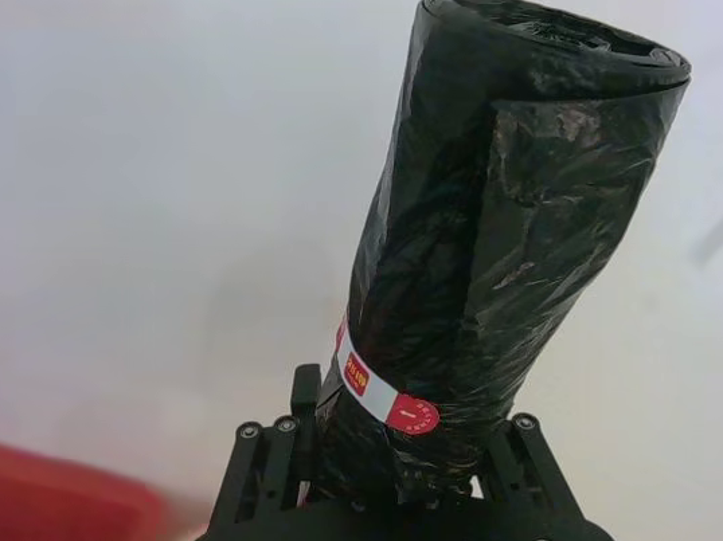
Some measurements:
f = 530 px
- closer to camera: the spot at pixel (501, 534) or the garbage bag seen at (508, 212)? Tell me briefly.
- The garbage bag seen at (508, 212) is nearer.
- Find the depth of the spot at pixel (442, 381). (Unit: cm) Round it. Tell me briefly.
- Approximately 10 cm.
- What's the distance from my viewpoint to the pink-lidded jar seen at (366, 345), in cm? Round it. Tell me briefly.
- I don't see a pink-lidded jar.
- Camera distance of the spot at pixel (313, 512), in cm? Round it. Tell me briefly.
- 11 cm.
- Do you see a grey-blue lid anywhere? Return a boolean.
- False
